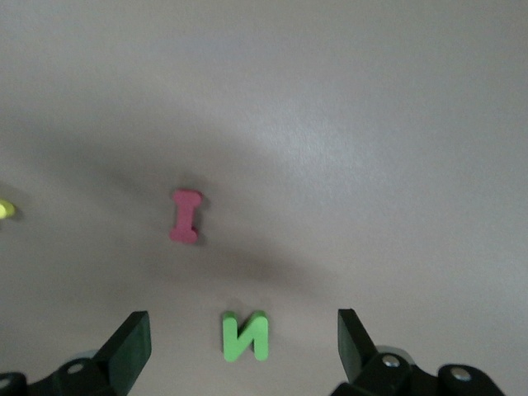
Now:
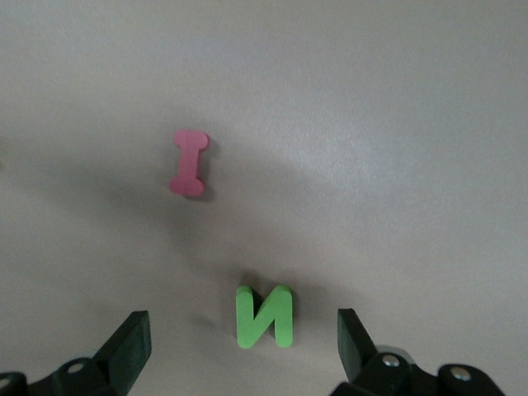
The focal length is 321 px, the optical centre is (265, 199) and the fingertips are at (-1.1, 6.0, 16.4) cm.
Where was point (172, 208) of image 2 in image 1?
[171, 252]
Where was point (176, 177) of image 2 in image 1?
[174, 229]
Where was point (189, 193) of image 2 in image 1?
[185, 241]
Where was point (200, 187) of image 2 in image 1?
[195, 236]
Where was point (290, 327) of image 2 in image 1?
[266, 346]
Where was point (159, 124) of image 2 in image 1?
[158, 184]
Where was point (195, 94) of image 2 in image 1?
[190, 154]
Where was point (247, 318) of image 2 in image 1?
[231, 337]
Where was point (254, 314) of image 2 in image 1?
[237, 334]
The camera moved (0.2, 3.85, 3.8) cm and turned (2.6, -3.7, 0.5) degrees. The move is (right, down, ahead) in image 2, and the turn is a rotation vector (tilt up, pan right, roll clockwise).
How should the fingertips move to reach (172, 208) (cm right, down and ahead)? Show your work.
In image 1: (171, 252)
Lens distortion: small
With the camera's turn undone = (171, 252) rotated by (-2.6, 3.7, -0.5) degrees = (193, 267)
Parallax in y = 267 - 208 = 59 px
Pixels from centre = 267 - 199 = 68 px
Depth = (focal length · move down - pixels from centre · move ahead) / parallax = (321 · 3.85 - 68 · 3.8) / 59 = (1235.85 - 258.4) / 59 = 977.45 / 59 = 16.6 cm
Right of the camera = (x - centre x) · depth / focal length = (172 - 265) · 16.6 / 321 = -4.8 cm
Down from the camera = (y - centre y) · depth / focal length = (208 - 199) · 16.6 / 321 = 0.5 cm
Offset = (right, down, depth) - fingertips = (-4.8, 0.5, 16.6) - (-1.1, 6.0, 16.4) = (-3.7, -5.5, 0.2) cm
Between the fingers? no
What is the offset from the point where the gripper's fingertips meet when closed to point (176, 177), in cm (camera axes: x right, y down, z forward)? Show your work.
In image 1: (174, 229)
Lens distortion: small
With the camera's turn undone = (174, 229) rotated by (-2.6, 3.7, -0.5) degrees = (196, 244)
Parallax in y = 244 - 177 = 67 px
Pixels from centre = 244 - 199 = 45 px
Depth = (focal length · move down - pixels from centre · move ahead) / parallax = (321 · 3.85 - 45 · 3.8) / 67 = (1235.85 - 171) / 67 = 1064.85 / 67 = 15.9 cm
Right of the camera = (x - centre x) · depth / focal length = (176 - 265) · 15.9 / 321 = -4.4 cm
Down from the camera = (y - centre y) · depth / focal length = (177 - 199) · 15.9 / 321 = -1.1 cm
Offset = (right, down, depth) - fingertips = (-4.4, -1.1, 15.9) - (-1.1, 6.0, 16.4) = (-3.3, -7.1, -0.5) cm
Between the fingers? no
